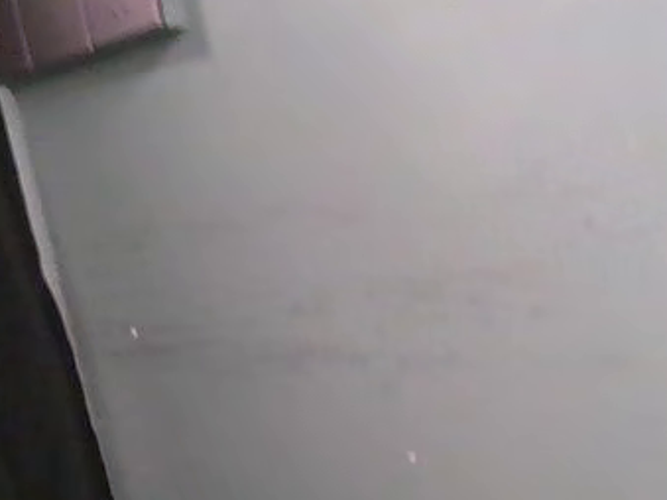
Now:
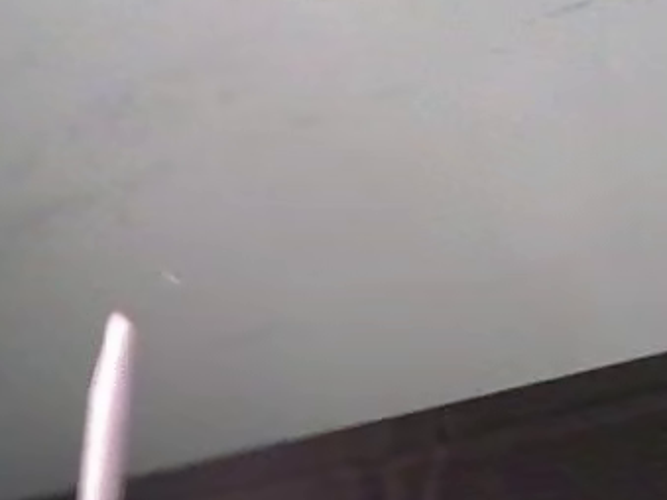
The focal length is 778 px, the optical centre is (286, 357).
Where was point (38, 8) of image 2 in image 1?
[382, 175]
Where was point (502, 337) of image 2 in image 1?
out of view
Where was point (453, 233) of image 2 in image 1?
out of view
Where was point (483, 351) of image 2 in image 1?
out of view
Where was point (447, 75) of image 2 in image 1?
out of view
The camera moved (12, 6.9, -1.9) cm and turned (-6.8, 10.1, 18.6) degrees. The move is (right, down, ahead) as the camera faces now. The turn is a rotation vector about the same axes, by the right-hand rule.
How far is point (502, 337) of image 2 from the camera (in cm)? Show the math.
Same point in image 1: out of view, so can't triangulate
Depth by eye ≈ 75.9 cm
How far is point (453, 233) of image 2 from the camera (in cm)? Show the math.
Same point in image 1: out of view, so can't triangulate
Depth by eye ≈ 71.5 cm
